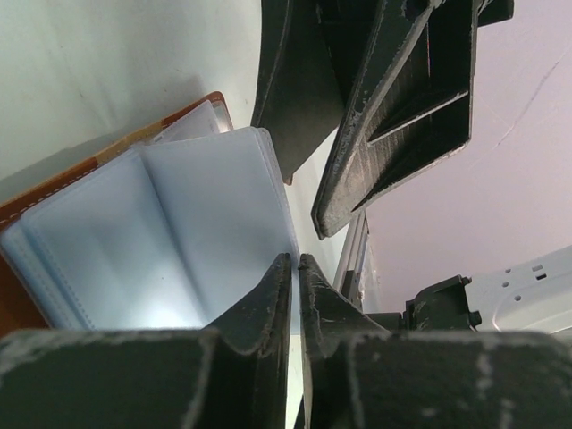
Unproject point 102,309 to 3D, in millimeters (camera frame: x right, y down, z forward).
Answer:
(-57, 29, 120)

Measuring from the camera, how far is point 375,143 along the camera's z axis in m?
0.141

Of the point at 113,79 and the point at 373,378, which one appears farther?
the point at 113,79

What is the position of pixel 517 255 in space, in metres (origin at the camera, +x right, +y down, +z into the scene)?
(0.407, 0.072, 0.659)

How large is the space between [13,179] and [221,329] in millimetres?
79

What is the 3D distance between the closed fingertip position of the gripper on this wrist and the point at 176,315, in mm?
53

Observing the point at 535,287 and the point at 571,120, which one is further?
the point at 571,120

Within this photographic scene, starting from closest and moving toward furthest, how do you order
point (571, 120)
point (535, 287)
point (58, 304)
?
point (58, 304)
point (535, 287)
point (571, 120)

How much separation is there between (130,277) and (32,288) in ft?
0.112

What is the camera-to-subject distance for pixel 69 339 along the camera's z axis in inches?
1.32

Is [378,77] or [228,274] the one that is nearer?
[378,77]

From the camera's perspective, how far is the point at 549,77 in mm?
525

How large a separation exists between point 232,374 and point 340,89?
0.176 metres

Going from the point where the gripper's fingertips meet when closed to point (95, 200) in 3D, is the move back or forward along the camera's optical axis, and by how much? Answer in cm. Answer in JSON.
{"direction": "back", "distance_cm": 2.7}

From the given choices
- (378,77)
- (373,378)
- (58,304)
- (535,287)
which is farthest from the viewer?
(535,287)

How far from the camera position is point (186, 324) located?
16.2 cm

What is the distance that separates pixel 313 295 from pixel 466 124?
108 mm

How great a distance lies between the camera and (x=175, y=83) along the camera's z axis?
0.190 metres

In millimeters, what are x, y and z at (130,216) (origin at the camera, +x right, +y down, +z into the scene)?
(-54, 1, 136)

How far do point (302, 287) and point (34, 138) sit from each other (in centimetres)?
9.2

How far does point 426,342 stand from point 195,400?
0.019 metres

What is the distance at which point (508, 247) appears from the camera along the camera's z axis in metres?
0.656

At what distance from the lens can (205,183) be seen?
0.142m

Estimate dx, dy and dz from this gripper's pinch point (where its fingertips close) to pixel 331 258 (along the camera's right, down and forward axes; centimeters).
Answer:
(4.8, 3.2, 28.8)

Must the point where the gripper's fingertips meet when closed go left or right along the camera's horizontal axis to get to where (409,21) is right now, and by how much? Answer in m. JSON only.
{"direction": "right", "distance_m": 0.037}

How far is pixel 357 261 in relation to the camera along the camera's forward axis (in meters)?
0.576

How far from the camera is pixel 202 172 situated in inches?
5.54
